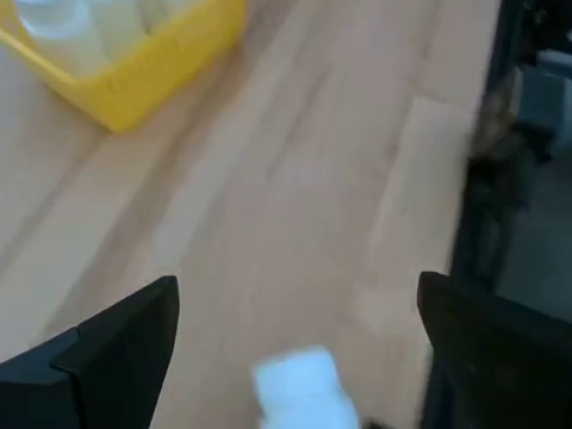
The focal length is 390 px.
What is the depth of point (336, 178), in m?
0.24
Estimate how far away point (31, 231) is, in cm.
22.3
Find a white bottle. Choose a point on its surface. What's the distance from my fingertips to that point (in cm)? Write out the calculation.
Where the fingertips would meet: at (296, 285), depth ≈ 11.0 cm
White bottle: at (57, 22), depth ≈ 22.4 cm
Forward = object depth − fingertip depth = 22.4 − 11.0 = 11.4 cm
Right of the fingertips ≈ -12.9 cm
Down from the fingertips ≈ -13.4 cm
Straight-line distance = √(forward² + right² + down²) = √(11.4² + (-12.9)² + (-13.4)²) = 21.8 cm
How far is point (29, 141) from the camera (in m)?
0.26
